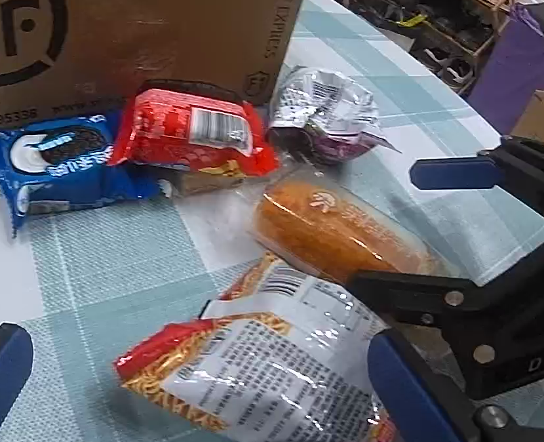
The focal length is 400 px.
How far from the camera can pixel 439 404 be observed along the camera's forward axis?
0.077 meters

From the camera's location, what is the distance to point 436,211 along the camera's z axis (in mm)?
268

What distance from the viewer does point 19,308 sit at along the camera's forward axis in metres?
0.146

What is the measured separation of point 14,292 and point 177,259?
0.257 feet

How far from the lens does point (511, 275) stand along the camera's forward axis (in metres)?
0.129

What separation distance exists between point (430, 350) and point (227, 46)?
20.1 cm

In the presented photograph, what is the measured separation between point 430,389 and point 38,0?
0.213 m

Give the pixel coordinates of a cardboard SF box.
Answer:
(120, 18)

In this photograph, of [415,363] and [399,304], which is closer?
[415,363]

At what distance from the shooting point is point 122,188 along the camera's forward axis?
186 millimetres

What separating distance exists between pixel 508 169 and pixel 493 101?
150.2cm

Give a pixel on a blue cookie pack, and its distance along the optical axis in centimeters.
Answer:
[61, 168], 16.6 centimeters

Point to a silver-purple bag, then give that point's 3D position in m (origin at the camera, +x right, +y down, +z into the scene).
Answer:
(323,116), at (0.031, -0.059, 0.225)

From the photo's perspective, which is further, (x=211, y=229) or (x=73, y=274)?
(x=211, y=229)

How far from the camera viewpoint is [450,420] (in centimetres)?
7.2

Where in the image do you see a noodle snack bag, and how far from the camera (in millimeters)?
(271, 372), 119 millimeters

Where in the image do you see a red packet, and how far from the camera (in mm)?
[198,129], 182 mm

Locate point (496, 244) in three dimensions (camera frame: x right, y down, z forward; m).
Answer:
(0.168, 0.018, 0.266)

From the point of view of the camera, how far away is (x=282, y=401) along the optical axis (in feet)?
0.372

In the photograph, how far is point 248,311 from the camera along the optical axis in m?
0.136

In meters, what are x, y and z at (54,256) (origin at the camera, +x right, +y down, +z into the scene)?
(-0.100, 0.017, 0.167)

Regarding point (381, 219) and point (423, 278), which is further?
point (381, 219)
